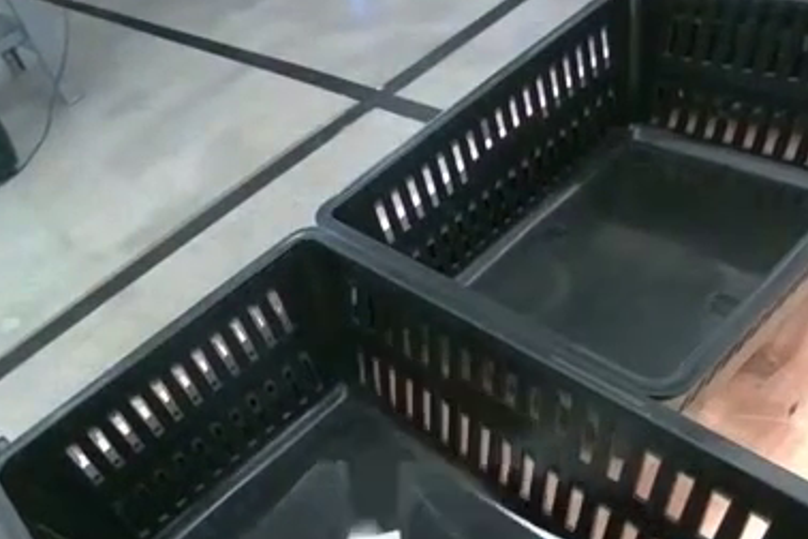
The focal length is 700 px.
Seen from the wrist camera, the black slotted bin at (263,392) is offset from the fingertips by 1.0in left.
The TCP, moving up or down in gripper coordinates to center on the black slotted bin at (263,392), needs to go 0.8in down.
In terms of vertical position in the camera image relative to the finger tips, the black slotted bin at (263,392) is further up.
